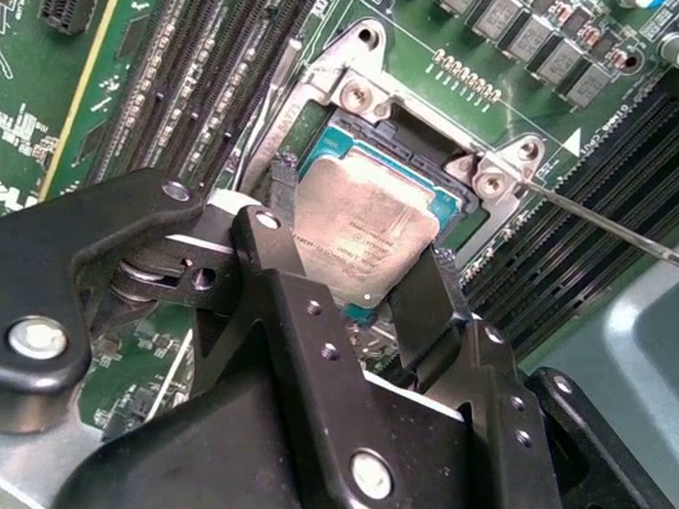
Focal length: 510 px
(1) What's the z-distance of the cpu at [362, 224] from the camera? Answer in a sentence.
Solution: The depth is 5.7in.
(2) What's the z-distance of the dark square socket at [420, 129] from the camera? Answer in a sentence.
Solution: The depth is 5.7in.
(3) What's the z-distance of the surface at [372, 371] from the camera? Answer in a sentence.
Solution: The depth is 7.6in.
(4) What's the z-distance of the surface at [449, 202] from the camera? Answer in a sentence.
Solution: The depth is 6.0in.
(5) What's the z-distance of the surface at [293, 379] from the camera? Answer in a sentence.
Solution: The depth is 2.8in.
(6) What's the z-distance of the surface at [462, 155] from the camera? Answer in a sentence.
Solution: The depth is 5.8in.
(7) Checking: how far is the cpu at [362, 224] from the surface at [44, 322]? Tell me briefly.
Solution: Looks like 3.8in.
